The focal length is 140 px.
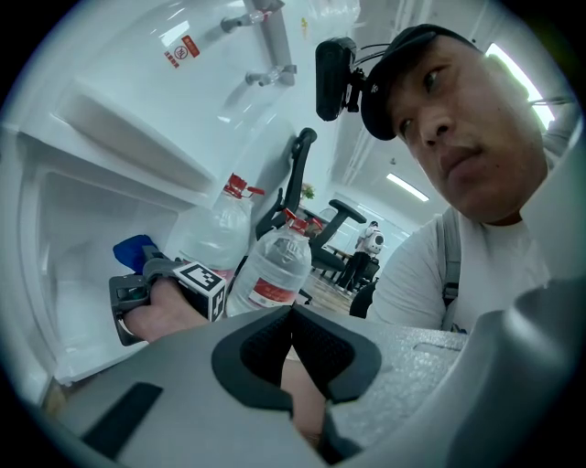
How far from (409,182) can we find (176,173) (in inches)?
159.38

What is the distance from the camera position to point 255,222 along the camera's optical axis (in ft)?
3.21

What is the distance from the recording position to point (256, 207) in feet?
3.13

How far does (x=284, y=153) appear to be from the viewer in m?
0.92

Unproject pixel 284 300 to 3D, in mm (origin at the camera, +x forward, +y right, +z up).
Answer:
(504, -35, -259)

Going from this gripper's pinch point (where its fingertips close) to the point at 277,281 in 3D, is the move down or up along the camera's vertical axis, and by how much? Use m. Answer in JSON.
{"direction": "down", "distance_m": 0.118}

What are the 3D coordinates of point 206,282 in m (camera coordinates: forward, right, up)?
(0.173, -0.124, -0.071)

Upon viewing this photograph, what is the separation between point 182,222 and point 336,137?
260.3 cm

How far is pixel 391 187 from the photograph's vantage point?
3193 millimetres

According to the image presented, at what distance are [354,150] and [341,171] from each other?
97.0cm

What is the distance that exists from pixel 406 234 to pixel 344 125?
11.791 ft

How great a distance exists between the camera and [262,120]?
24.3 cm

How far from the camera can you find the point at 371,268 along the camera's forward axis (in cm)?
309.4

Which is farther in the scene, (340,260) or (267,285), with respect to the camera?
(340,260)

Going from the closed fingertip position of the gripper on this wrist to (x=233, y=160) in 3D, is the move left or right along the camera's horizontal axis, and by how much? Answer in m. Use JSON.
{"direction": "left", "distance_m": 0.125}

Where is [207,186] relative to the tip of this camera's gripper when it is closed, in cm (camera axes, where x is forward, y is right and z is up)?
(9.8, -15.5, 13.5)

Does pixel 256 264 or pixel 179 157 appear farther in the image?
pixel 256 264

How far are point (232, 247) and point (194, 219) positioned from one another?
0.428ft

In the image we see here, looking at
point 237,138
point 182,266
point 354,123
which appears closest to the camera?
point 182,266

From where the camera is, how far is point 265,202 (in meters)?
1.03

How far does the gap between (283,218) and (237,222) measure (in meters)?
0.38

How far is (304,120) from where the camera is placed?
90.6 cm

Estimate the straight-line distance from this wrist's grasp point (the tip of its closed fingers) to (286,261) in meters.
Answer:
0.38

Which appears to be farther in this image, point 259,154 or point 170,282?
point 259,154

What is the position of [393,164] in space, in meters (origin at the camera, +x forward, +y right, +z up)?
(2.510, 2.228, 1.537)

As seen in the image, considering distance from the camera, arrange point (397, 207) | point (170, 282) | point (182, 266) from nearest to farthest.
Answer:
point (170, 282), point (182, 266), point (397, 207)

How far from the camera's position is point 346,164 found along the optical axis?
3197mm
